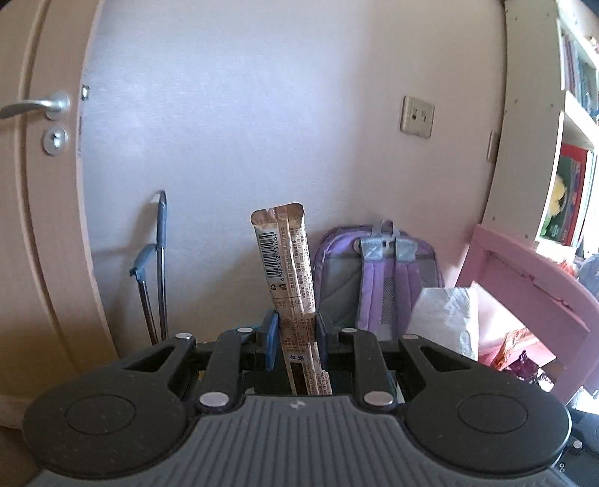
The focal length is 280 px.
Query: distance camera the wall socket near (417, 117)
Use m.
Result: about 0.54 metres
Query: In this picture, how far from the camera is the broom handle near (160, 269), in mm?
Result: about 548 millimetres
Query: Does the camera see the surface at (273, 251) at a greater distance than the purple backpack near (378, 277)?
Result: no
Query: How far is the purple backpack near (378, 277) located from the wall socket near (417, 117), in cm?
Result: about 37 centimetres
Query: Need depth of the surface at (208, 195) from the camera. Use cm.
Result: about 55 centimetres
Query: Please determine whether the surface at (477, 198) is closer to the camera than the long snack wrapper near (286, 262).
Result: no
